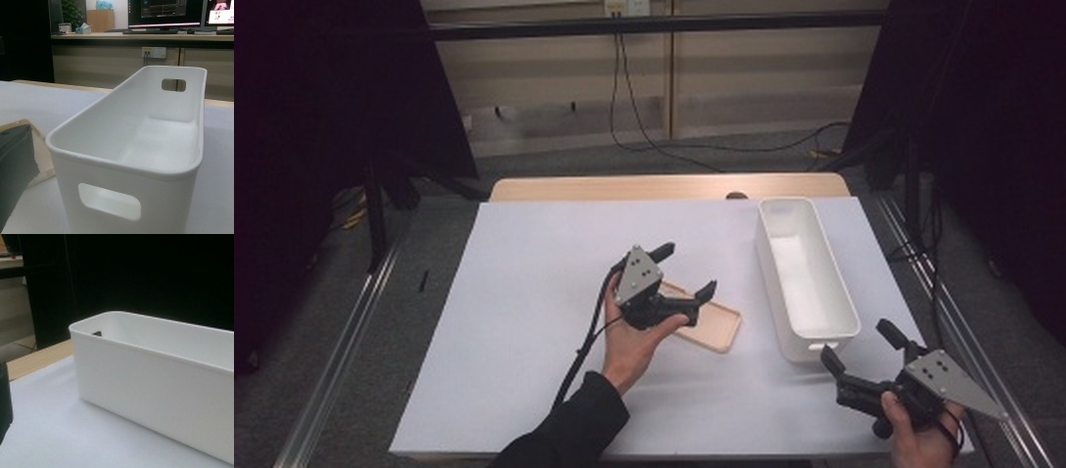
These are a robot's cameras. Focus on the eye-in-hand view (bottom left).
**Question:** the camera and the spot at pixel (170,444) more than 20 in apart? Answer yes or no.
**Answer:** no

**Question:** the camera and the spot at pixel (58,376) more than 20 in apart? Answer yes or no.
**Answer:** no

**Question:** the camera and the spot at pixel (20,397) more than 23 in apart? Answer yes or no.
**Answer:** no

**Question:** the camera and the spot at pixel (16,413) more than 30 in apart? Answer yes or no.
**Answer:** no

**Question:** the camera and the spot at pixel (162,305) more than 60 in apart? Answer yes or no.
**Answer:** no

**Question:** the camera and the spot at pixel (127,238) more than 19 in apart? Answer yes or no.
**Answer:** yes

